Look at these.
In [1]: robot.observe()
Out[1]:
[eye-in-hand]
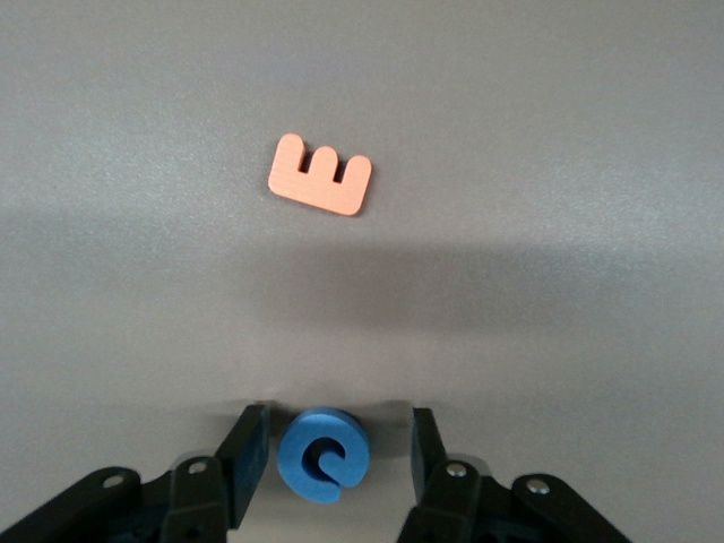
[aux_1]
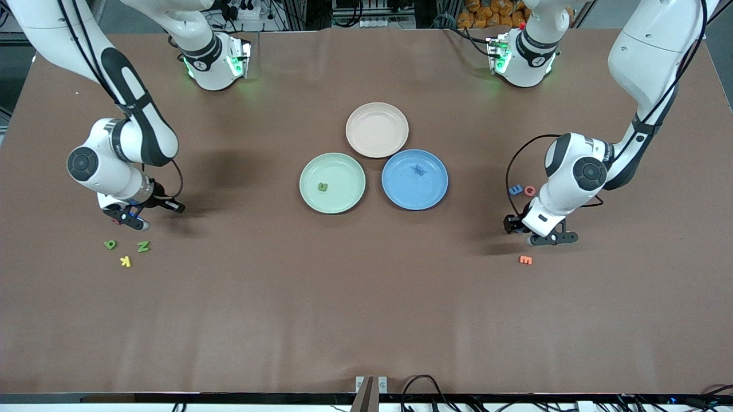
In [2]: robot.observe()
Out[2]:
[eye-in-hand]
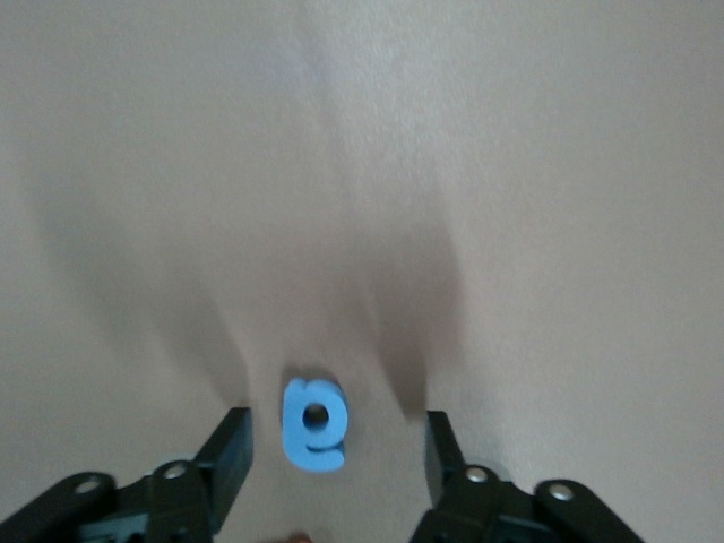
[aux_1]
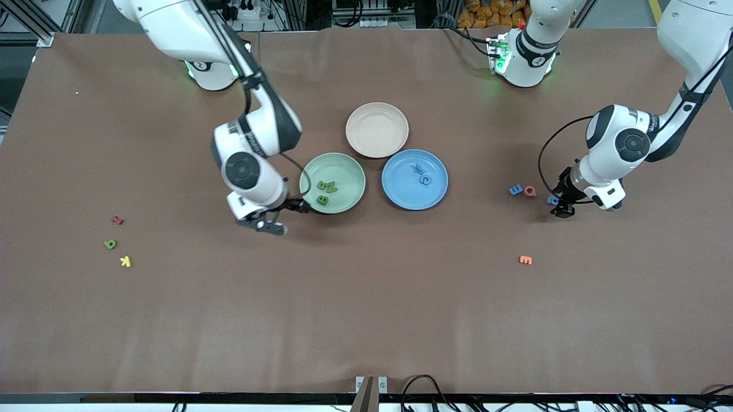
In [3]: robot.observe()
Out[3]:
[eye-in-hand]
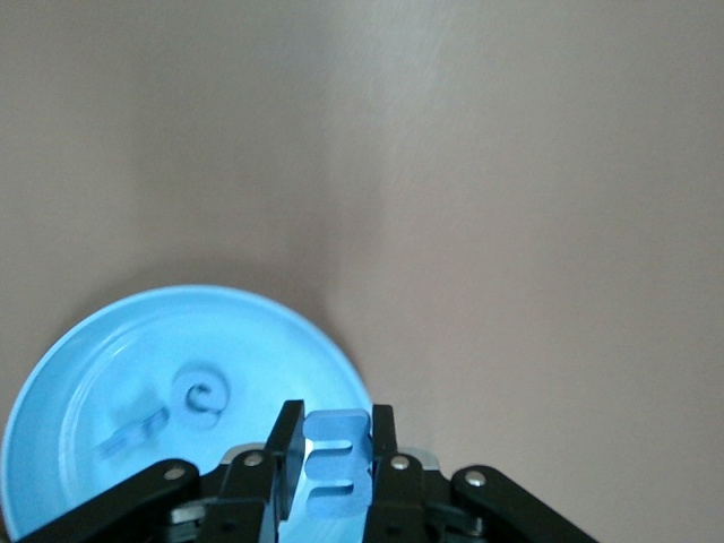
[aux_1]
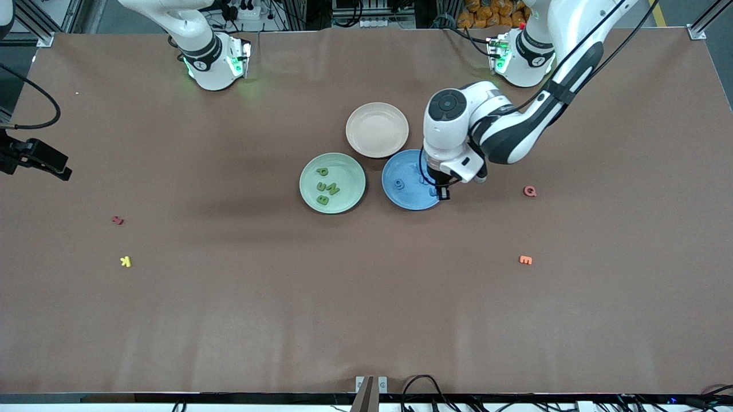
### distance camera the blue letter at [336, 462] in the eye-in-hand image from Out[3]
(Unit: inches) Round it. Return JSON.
{"value_in": 6}

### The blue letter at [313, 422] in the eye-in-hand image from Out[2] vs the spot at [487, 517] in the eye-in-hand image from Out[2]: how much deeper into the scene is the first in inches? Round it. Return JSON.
{"value_in": 3}

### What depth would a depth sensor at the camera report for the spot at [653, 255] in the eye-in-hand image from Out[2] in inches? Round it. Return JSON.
{"value_in": 6}

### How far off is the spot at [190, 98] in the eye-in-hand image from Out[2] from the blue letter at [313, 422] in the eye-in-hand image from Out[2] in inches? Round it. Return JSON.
{"value_in": 5}

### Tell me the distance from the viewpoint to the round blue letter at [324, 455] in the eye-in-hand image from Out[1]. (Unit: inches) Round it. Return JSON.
{"value_in": 6}

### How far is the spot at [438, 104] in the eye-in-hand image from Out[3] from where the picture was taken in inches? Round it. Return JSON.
{"value_in": 10}

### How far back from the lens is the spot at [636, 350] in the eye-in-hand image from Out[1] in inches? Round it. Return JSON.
{"value_in": 6}

